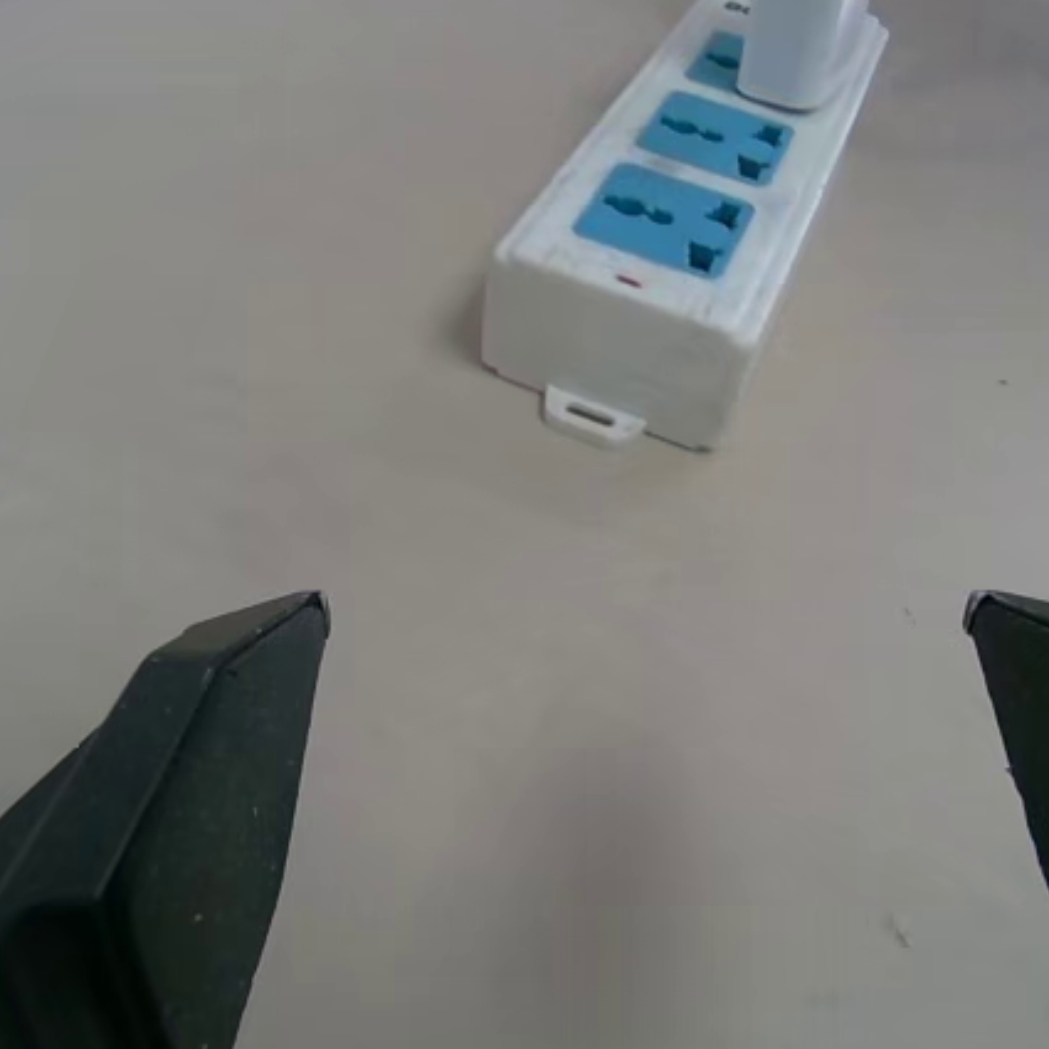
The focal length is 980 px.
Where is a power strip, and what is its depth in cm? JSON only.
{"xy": [638, 285], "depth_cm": 19.0}
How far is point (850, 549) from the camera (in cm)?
20.0
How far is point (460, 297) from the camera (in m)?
0.235
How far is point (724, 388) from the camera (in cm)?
19.3
